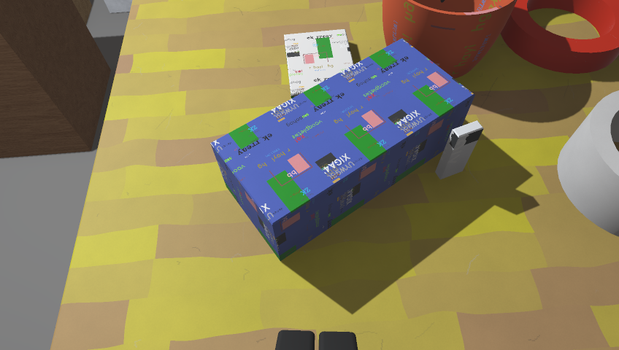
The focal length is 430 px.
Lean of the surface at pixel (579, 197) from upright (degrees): 0 degrees
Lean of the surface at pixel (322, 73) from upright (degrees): 90 degrees
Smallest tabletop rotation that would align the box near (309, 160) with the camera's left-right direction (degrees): 36 degrees
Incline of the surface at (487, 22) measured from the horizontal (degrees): 89 degrees
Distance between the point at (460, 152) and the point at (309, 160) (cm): 11.1cm
